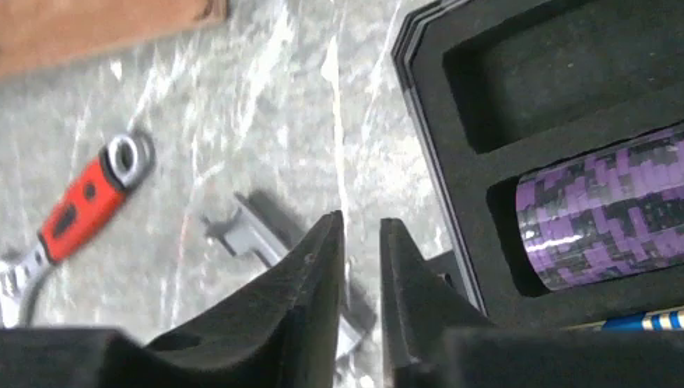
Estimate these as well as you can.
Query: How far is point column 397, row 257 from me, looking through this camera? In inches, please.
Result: 4.4 in
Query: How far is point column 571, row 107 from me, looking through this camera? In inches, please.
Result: 8.3 in
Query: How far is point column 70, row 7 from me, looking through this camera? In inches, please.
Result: 16.2 in
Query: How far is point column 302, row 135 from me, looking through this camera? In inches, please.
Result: 12.8 in
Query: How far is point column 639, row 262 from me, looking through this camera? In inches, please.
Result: 6.9 in
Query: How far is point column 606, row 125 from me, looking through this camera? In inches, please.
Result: 7.3 in
